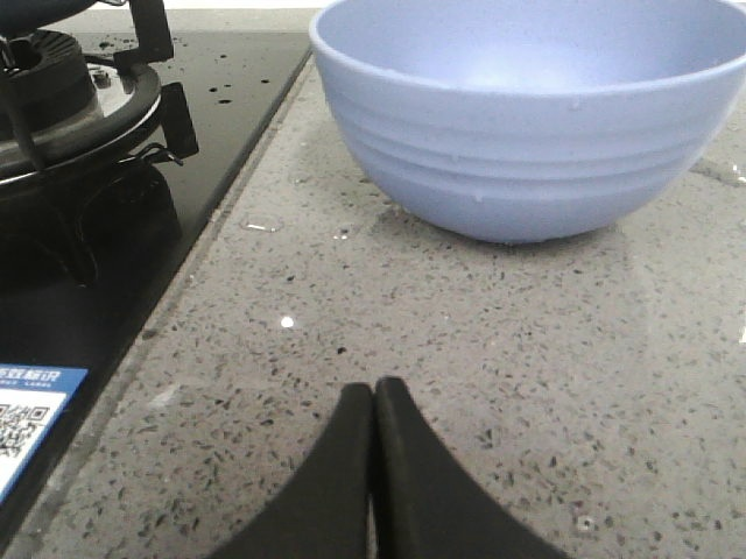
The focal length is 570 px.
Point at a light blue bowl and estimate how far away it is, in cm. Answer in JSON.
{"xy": [516, 121], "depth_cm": 14.7}
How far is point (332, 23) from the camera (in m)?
0.220
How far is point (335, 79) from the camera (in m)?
0.178
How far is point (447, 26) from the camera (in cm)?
26.9
